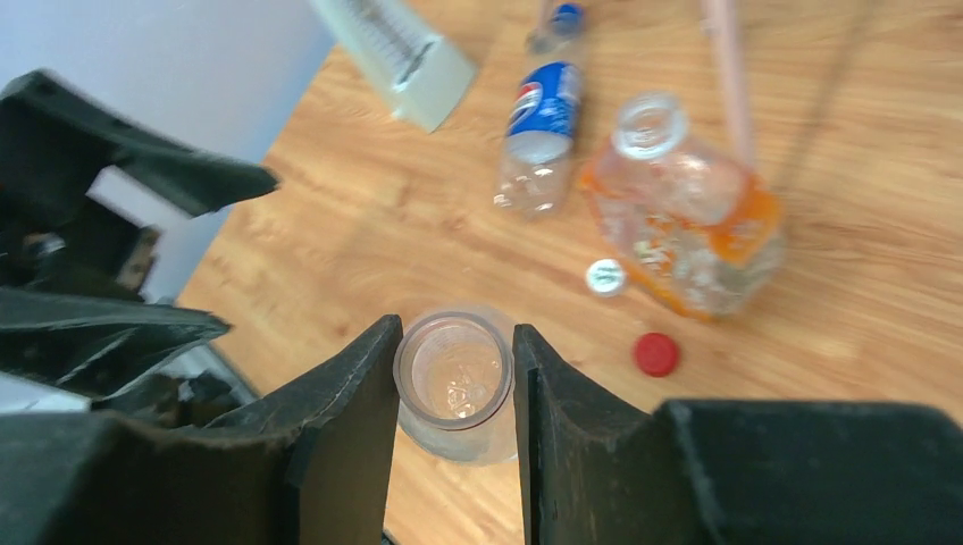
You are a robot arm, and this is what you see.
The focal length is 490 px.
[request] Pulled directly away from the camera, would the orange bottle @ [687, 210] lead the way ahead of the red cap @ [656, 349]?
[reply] no
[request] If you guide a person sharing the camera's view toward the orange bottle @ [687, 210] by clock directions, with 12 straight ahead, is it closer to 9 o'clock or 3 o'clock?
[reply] 3 o'clock
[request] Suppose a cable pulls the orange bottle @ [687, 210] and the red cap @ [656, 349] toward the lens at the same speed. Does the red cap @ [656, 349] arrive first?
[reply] no
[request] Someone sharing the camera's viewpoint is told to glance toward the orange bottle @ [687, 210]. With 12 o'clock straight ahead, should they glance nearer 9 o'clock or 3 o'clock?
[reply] 3 o'clock
